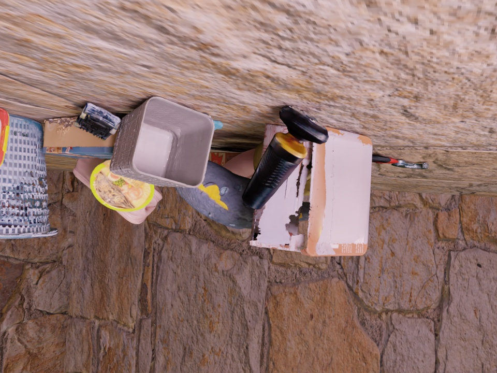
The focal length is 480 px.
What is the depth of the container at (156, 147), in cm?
59.0
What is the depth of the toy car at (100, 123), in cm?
62.2
